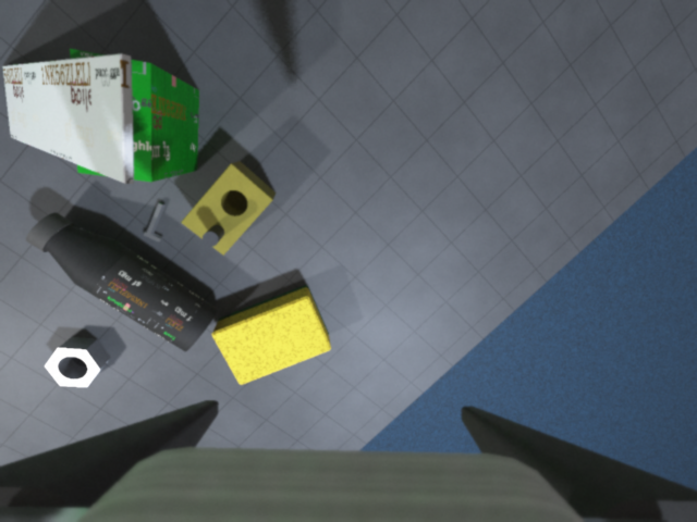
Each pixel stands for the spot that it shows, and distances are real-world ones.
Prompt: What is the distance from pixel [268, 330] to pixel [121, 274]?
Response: 12.6cm.

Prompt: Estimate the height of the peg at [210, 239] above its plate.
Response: 2.4cm.

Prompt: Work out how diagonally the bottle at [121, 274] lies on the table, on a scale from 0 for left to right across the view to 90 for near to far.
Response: 42 deg.

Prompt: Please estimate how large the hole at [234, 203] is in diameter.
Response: 2.0cm.

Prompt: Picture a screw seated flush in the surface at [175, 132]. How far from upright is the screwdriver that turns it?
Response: 90 deg.

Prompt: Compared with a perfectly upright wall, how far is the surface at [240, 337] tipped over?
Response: 90 deg.

